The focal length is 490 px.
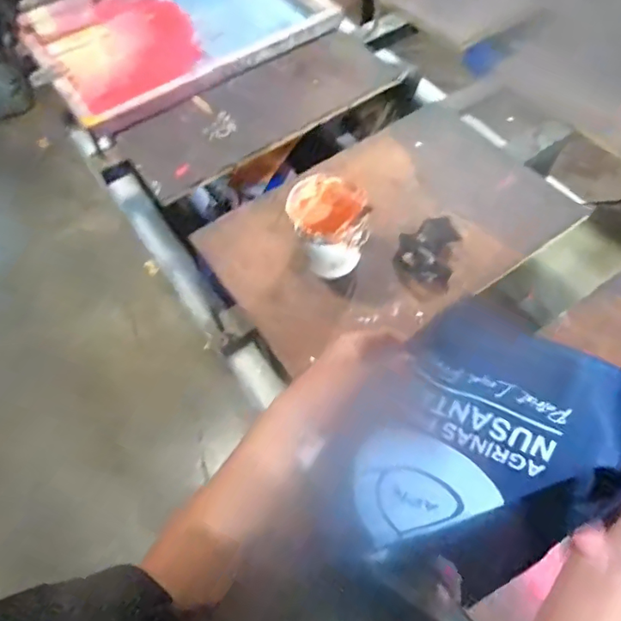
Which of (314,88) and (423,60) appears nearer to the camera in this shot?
(314,88)

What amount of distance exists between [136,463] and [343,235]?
205.6 centimetres

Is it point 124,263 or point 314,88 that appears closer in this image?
point 314,88

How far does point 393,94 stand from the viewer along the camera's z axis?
2.17 meters

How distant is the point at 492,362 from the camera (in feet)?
1.21

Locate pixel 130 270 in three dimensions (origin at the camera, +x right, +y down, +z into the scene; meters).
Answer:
(-0.765, -0.171, 2.096)

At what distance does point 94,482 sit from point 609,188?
2.74 meters

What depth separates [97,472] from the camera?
2330 mm

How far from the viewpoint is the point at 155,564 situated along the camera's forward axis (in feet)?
1.51

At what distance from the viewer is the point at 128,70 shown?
1.20m

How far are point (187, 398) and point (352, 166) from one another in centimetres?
168.2

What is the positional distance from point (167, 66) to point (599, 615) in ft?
4.26

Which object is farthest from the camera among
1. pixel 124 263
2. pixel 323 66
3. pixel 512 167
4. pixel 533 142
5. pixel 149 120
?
pixel 124 263

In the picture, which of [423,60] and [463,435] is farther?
[423,60]

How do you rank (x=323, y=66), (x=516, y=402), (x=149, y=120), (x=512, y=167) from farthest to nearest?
(x=323, y=66)
(x=149, y=120)
(x=512, y=167)
(x=516, y=402)

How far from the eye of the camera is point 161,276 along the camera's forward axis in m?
2.11

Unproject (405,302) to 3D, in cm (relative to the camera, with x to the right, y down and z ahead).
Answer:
(15.6, -1.3, 80.6)

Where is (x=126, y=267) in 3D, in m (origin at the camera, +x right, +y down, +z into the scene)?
(-0.777, -0.181, 2.088)

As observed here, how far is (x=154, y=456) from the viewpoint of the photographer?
92.63 inches

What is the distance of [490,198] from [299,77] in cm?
63.8

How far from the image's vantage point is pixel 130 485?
2.35 m

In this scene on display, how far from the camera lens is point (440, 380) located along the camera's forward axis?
38.3cm

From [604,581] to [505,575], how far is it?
0.08 meters
